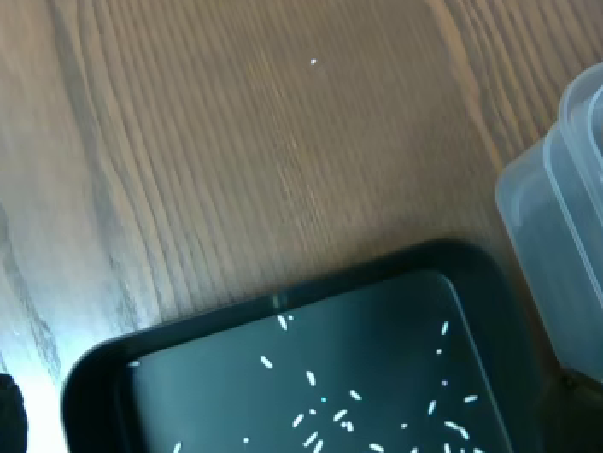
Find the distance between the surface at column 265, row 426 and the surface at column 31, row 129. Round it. 0.19 meters
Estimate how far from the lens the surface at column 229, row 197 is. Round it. 0.27 meters
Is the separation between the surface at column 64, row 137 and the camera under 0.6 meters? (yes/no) yes
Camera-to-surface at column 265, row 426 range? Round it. 0.26 meters
